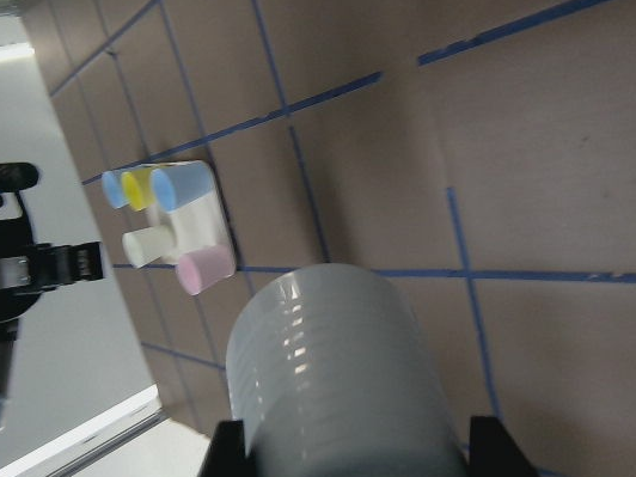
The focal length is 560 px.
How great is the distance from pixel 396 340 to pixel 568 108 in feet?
1.336

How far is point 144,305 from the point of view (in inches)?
58.28

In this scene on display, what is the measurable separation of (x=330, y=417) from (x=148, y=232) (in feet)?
3.549

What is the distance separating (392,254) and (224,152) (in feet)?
1.201

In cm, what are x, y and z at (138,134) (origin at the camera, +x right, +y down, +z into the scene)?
(-36.8, -21.3, 113.8)

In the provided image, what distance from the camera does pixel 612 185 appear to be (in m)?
0.483

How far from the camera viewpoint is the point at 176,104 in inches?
38.73

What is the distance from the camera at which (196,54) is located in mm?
884

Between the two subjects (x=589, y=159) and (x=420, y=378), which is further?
(x=589, y=159)

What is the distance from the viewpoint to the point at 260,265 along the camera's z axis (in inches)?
38.00

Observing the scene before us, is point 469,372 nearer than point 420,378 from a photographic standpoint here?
No

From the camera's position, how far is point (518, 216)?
0.562m

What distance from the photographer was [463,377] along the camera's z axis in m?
0.697

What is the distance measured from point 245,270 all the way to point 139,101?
0.399m

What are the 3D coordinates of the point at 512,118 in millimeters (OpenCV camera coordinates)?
(184, -113, 530)

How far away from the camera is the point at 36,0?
1.297m

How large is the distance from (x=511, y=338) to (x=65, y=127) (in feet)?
4.150

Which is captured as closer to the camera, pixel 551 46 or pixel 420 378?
pixel 420 378

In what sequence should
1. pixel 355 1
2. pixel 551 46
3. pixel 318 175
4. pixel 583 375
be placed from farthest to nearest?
pixel 318 175 → pixel 355 1 → pixel 583 375 → pixel 551 46

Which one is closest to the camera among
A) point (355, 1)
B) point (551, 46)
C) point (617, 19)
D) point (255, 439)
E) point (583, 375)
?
point (255, 439)

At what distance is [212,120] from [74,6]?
497mm

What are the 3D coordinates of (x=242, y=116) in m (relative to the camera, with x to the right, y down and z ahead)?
(-0.116, -0.186, 0.851)

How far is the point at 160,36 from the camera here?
0.945 metres
